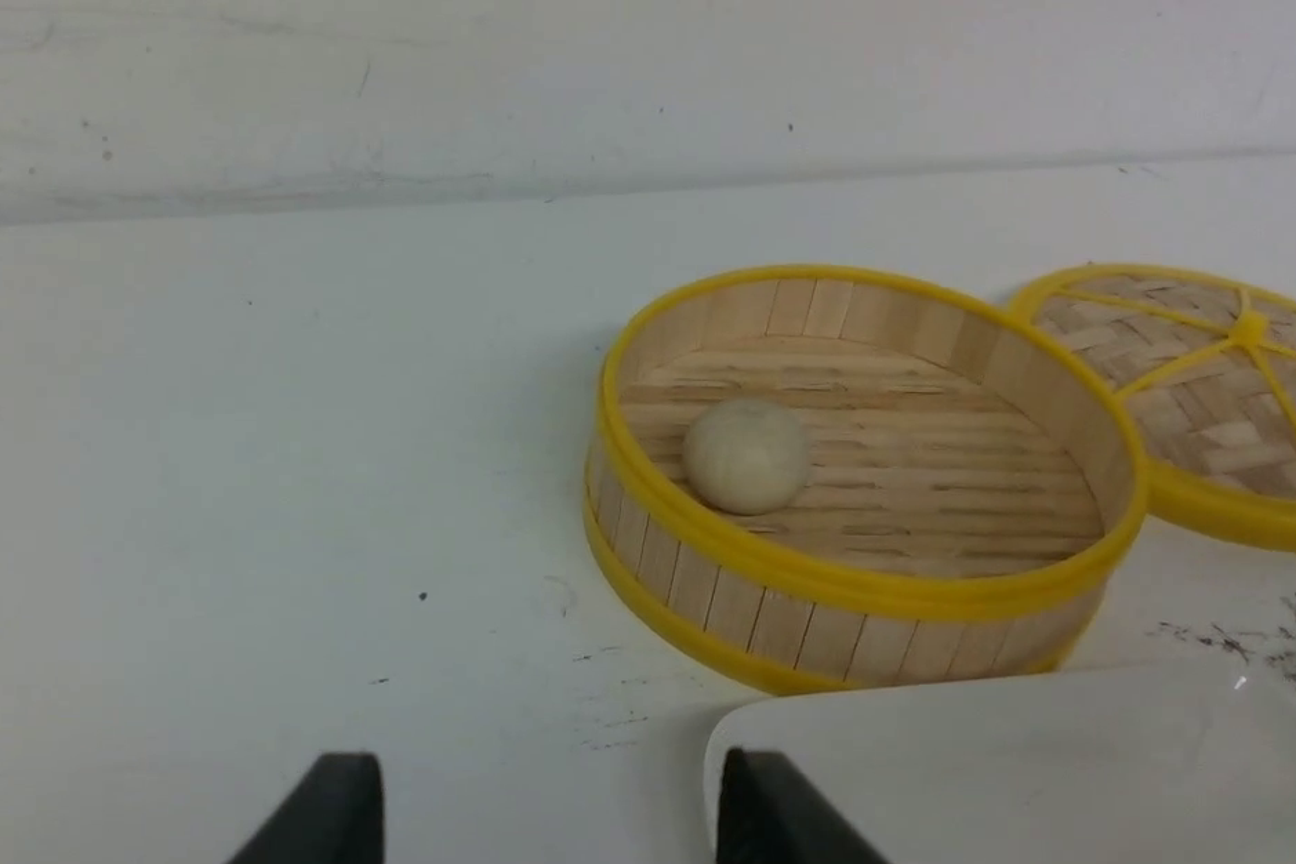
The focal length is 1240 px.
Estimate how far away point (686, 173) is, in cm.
79.6
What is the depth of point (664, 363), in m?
0.594
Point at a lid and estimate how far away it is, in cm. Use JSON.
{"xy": [1245, 377], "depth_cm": 61.0}
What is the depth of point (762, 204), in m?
0.783
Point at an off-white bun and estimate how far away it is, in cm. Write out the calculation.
Position in the image: (748, 467)
Endpoints: (683, 464), (808, 449)
Apparent span = sqrt((808 - 683)**2 + (464 - 449)**2) = 126 px
Physical span ~ 5.1 cm
Depth = focal length * physical span / apparent span = 1240 * 5.1 / 126 = 50.2 cm
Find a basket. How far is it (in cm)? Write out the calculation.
Position in the image: (741, 591)
Endpoints: (587, 479), (1147, 479)
Apparent span = 1147 - 587 = 560 px
Physical span ~ 22.4 cm
Depth = focal length * physical span / apparent span = 1240 * 22.4 / 560 = 49.6 cm
